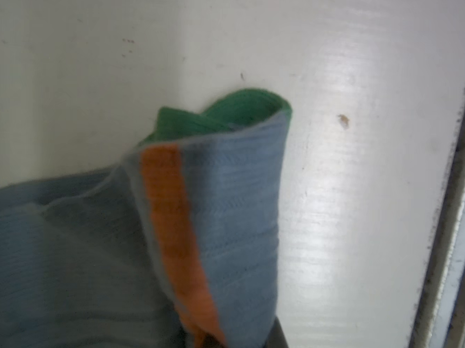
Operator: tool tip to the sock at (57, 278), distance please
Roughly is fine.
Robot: ~0.08 m
